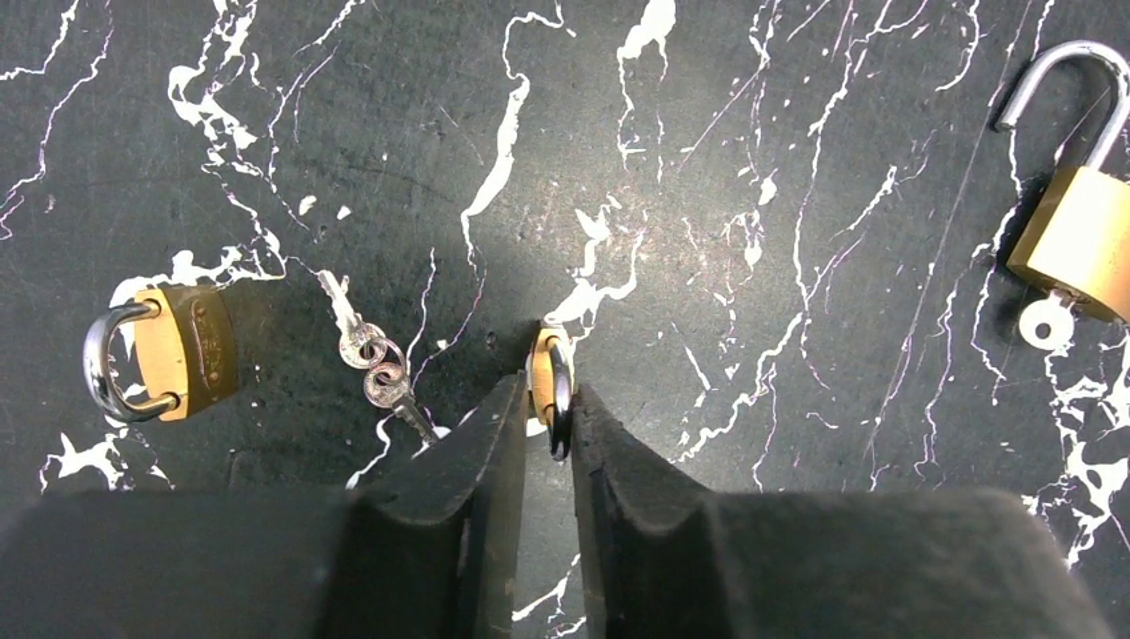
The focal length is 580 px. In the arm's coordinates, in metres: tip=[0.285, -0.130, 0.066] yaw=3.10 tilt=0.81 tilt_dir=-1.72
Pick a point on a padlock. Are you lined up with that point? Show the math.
Padlock: pixel (181, 329)
Going straight down, the gripper lands at: (532, 369)
Error right in the picture ≈ -0.100 m
Error up in the picture ≈ 0.016 m
Picture right, in the arm's axes = (cos(yaw), sin(yaw)) = (cos(3.10), sin(3.10)) = (-0.999, 0.042)
Picture up, in the arm's axes = (-sin(yaw), cos(yaw)) = (-0.042, -0.999)
Move = error right · picture right + error up · picture up = -0.100 · (-0.999, 0.042) + 0.016 · (-0.042, -0.999) = (0.099, -0.020) m
New position = tip + move = (0.285, -0.130) + (0.099, -0.020) = (0.384, -0.150) m
Length of the move = √(0.099² + (-0.020)²) = 0.101 m
Lined up (within 0.02 m)? 0.101 ≥ 0.02, so no
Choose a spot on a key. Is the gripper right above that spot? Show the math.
Key: pixel (363, 349)
Going straight down, the gripper lands at: (532, 369)
Error right in the picture ≈ -0.056 m
Error up in the picture ≈ 0.007 m
Picture right, in the arm's axes = (cos(yaw), sin(yaw)) = (cos(3.10), sin(3.10)) = (-0.999, 0.042)
Picture up, in the arm's axes = (-sin(yaw), cos(yaw)) = (-0.042, -0.999)
Move = error right · picture right + error up · picture up = -0.056 · (-0.999, 0.042) + 0.007 · (-0.042, -0.999) = (0.056, -0.009) m
New position = tip + move = (0.285, -0.130) + (0.056, -0.009) = (0.341, -0.139) m
Length of the move = √(0.056² + (-0.009)²) = 0.057 m
Lined up (within 0.02 m)? 0.057 ≥ 0.02, so no
